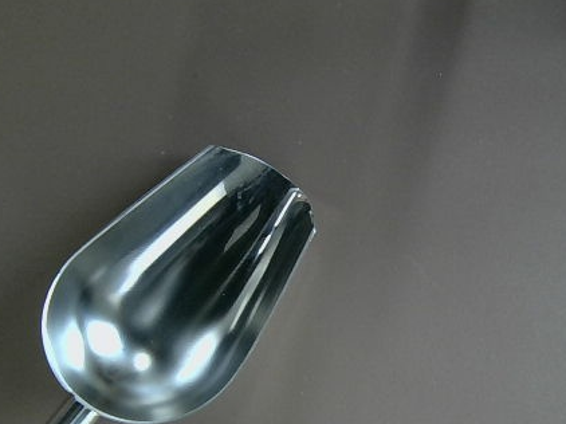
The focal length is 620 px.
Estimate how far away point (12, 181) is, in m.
0.336
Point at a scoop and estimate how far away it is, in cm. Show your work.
Position in the image: (157, 311)
Edges: (51, 287), (164, 421)
Size in the image = sqrt((164 - 51)^2 + (421 - 287)^2) = 175 px
Actual size ≈ 8.3 cm
Depth = focal length * actual size / size in the image = 620 * 8.3 / 175 = 29.4 cm
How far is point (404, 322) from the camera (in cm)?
33.1
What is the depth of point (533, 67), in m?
0.326
